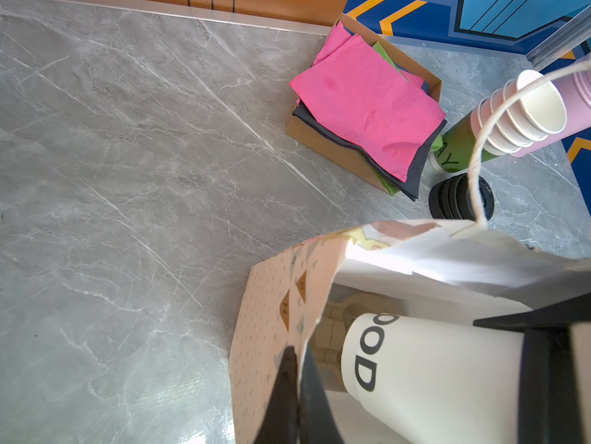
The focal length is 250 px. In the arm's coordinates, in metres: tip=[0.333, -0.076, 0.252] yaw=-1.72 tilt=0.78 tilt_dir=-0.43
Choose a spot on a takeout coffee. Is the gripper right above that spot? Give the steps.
Takeout coffee: pixel (431, 369)
Going straight down, the gripper lands at: (245, 314)
Error right in the picture ≈ 0.084 m
Error up in the picture ≈ -0.015 m
Picture right, in the arm's axes = (cos(yaw), sin(yaw)) = (cos(-1.72), sin(-1.72)) = (-0.149, -0.989)
Picture up, in the arm's axes = (-sin(yaw), cos(yaw)) = (0.989, -0.149)
Move = error right × picture right + error up × picture up = 0.084 × (-0.149, -0.989) + (-0.015) × (0.989, -0.149) = (-0.027, -0.081) m
Target = tip + move = (0.333, -0.076) + (-0.027, -0.081) = (0.306, -0.157) m
Length of the move = √((-0.027)² + (-0.081)²) = 0.085 m
Lined up (within 0.02 m)? 0.085 ≥ 0.02, so no
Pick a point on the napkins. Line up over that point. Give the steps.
Napkins: pixel (366, 111)
Going straight down, the gripper lands at: (245, 314)
Error right in the picture ≈ 0.170 m
Error up in the picture ≈ 0.278 m
Picture right, in the arm's axes = (cos(yaw), sin(yaw)) = (cos(-1.72), sin(-1.72)) = (-0.149, -0.989)
Picture up, in the arm's axes = (-sin(yaw), cos(yaw)) = (0.989, -0.149)
Move = error right × picture right + error up × picture up = 0.170 × (-0.149, -0.989) + 0.278 × (0.989, -0.149) = (0.250, -0.210) m
Target = tip + move = (0.333, -0.076) + (0.250, -0.210) = (0.583, -0.286) m
Length of the move = √(0.250² + (-0.210)²) = 0.326 m
Already lined up (within 0.02 m)? 0.326 ≥ 0.02, so no
